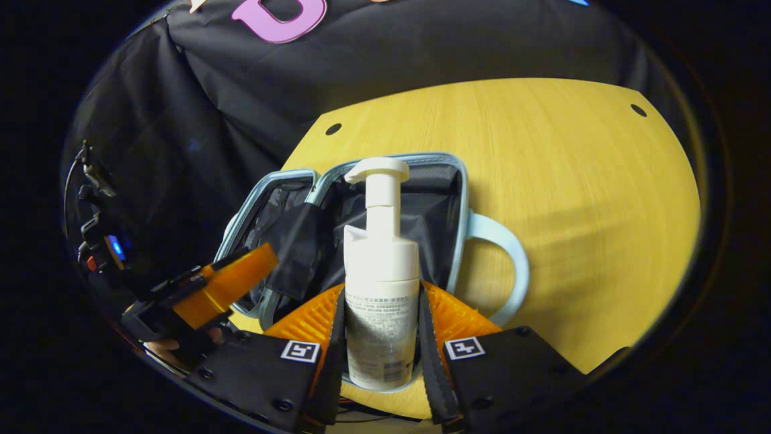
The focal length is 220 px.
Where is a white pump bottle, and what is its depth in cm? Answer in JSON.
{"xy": [381, 286], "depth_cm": 10.9}
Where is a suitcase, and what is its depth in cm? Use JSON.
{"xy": [462, 218], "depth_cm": 19.8}
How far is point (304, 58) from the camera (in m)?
0.498
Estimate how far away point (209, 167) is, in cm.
61.3
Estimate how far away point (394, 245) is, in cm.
11.7
